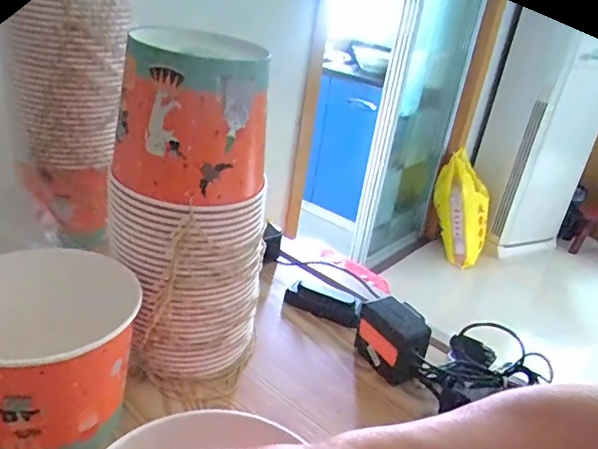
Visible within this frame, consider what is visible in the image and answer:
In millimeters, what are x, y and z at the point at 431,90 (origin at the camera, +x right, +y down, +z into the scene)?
(670, -680, 2639)

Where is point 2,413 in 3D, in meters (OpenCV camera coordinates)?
(-0.232, 0.148, 0.406)

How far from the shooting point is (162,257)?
0.50 m

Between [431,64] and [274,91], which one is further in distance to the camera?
[431,64]

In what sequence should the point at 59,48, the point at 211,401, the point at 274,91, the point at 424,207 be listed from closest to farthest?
the point at 211,401
the point at 59,48
the point at 274,91
the point at 424,207

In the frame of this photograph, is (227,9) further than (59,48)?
Yes

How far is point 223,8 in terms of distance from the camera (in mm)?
1393

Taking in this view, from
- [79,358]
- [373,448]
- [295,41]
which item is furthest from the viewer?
[295,41]

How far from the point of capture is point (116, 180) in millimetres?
500

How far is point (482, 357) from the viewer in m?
0.61

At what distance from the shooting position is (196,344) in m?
0.55

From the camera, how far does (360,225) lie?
2670 millimetres

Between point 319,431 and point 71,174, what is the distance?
465 millimetres

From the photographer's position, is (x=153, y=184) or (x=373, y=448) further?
(x=153, y=184)

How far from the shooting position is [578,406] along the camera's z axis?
0.30 metres

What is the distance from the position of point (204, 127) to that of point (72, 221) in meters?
0.40

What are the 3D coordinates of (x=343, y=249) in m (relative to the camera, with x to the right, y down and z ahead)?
(0.236, 0.131, 2.787)

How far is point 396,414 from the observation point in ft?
1.90

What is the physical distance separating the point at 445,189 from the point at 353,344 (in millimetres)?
2102

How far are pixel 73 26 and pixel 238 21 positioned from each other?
2.727ft

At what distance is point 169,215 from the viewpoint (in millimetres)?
480

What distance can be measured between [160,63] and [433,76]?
240.5cm

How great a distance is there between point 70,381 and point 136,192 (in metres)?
0.17
